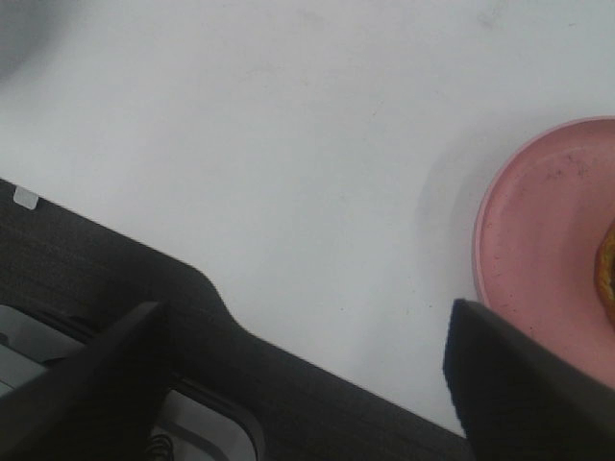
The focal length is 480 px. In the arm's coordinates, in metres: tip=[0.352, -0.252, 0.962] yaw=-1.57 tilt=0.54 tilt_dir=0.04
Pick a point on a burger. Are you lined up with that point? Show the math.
Burger: at (607, 273)
Where the gripper would land: (306, 311)
Gap right in the picture ≈ 0.190 m
Gap up in the picture ≈ 0.027 m
Picture right, in the arm's axes = (cos(yaw), sin(yaw)) = (cos(-1.57), sin(-1.57)) = (0.001, -1.000)
Picture up, in the arm's axes = (-sin(yaw), cos(yaw)) = (1.000, 0.001)
Move = gap right × picture right + gap up × picture up = 0.190 × (0.001, -1.000) + 0.027 × (1.000, 0.001) = (0.027, -0.190) m
Goal = tip + move = (0.352, -0.252) + (0.027, -0.190) = (0.379, -0.442) m
Distance to move = √(0.027² + (-0.190)²) = 0.192 m
Lined up (within 0.02 m)? 0.192 ≥ 0.02, so no
